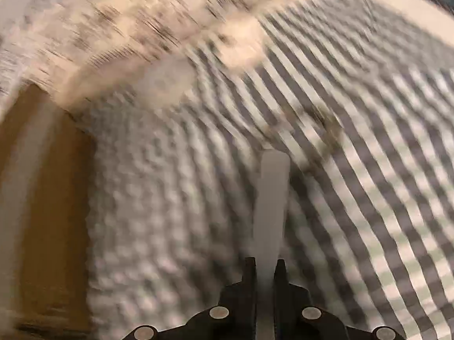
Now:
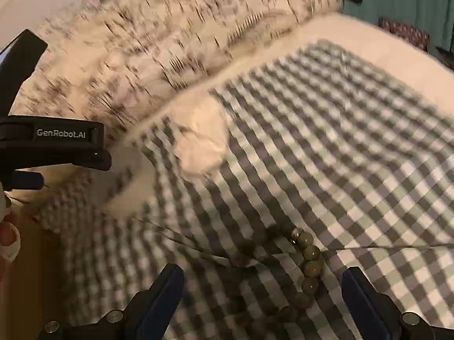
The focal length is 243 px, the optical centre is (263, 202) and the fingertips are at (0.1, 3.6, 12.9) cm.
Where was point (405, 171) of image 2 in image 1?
[414, 78]
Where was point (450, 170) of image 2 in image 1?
[453, 82]
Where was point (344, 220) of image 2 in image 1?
[360, 106]
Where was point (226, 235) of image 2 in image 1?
[257, 113]
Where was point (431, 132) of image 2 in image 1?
[438, 55]
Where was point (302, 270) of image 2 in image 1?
[322, 138]
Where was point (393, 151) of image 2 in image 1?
[404, 64]
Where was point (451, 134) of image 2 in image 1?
out of view
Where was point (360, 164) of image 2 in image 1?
[376, 70]
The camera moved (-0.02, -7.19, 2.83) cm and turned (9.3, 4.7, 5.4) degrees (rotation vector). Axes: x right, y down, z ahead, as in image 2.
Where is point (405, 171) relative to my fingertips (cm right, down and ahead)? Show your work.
Same point in image 1: (414, 78)
Lens distortion: too large to triangulate
Estimated depth ≈ 16.6 cm
Right of the camera ≈ 11.2 cm
Down from the camera ≈ -2.4 cm
Offset = (right, down, depth) - fingertips = (11.2, -2.4, 16.6) - (0.1, 3.6, 12.9) = (11.1, -6.0, 3.7) cm
If I closed now, would that point be between the fingertips? no
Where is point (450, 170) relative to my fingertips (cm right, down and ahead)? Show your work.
Same point in image 1: (453, 82)
Lens distortion: too large to triangulate
Estimated depth ≈ 15.2 cm
Right of the camera ≈ 15.1 cm
Down from the camera ≈ -2.6 cm
Offset = (right, down, depth) - fingertips = (15.1, -2.6, 15.2) - (0.1, 3.6, 12.9) = (15.0, -6.2, 2.3) cm
If I closed now, would that point be between the fingertips? no
